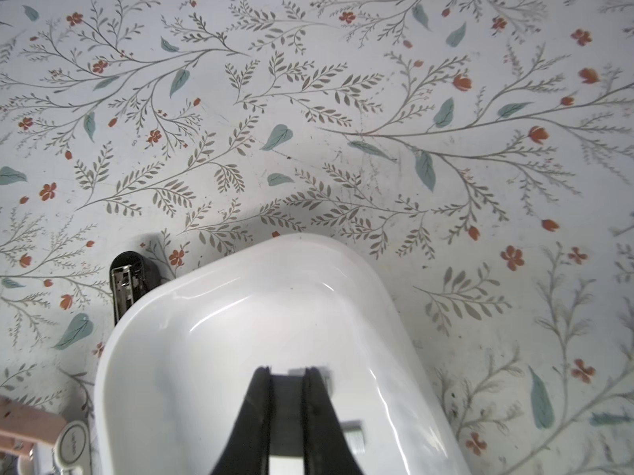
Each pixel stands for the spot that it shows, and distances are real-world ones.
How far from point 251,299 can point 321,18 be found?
0.878 feet

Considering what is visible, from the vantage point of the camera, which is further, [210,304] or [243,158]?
[243,158]

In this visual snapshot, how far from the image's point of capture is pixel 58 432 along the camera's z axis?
0.163 m

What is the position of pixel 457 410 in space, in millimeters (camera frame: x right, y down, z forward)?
(92, 109, 193)

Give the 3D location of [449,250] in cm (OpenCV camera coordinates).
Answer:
(10.1, 0.9, 21.9)

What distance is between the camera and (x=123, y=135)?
0.233m

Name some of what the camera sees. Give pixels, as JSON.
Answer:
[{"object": "white tray", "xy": [291, 263]}]

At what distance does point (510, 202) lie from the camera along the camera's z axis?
23.0 cm

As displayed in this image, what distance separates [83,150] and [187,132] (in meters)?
0.102

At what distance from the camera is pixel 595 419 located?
0.198 metres

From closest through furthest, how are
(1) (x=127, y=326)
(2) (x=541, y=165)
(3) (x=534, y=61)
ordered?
(1) (x=127, y=326) < (2) (x=541, y=165) < (3) (x=534, y=61)

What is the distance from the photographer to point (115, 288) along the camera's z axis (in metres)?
0.175

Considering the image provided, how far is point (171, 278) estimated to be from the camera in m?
0.207

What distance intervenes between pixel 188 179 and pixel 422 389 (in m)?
0.239

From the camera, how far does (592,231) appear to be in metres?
0.227

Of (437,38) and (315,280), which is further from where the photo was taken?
(437,38)

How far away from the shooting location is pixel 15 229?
0.691ft

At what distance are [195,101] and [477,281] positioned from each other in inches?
11.16
